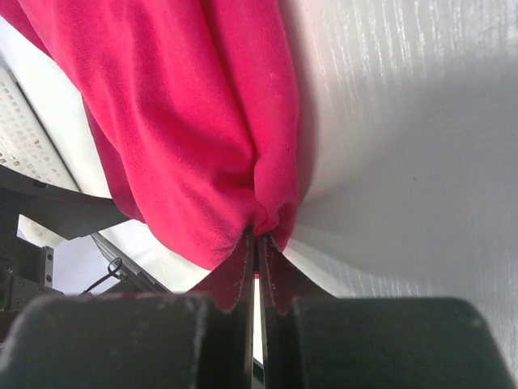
(1) How far should I advance the hand so its fingertips are level with the fabric at (186,121) in mm?
Solution: 21
(2) Sideways, where's the fabric at (186,121) compared to the fingertips in mm? Use signs: + is right.
Solution: -28
